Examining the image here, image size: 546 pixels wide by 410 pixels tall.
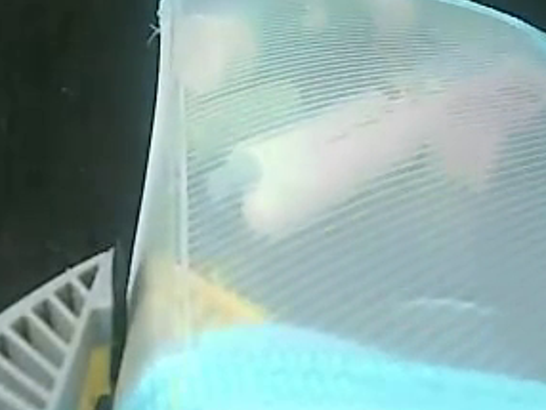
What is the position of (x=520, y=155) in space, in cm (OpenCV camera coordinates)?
(6.6, -1.4, 23.9)

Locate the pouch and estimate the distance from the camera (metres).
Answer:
[424, 184], 0.226 metres

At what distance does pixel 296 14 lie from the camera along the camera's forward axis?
0.848 ft

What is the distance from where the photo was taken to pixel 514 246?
0.215m

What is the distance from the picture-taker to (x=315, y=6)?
0.263 m

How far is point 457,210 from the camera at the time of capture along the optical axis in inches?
8.69

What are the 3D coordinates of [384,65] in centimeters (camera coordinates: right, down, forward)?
(3.3, -4.1, 25.5)

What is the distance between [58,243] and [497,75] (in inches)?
5.64

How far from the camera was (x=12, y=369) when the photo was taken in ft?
0.360

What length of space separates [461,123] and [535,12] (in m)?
0.075

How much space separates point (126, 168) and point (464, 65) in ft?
0.356

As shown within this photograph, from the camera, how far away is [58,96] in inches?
10.82

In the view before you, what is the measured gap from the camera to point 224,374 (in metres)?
0.100

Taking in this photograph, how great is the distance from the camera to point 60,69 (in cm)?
27.6

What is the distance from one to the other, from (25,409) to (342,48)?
0.174 metres
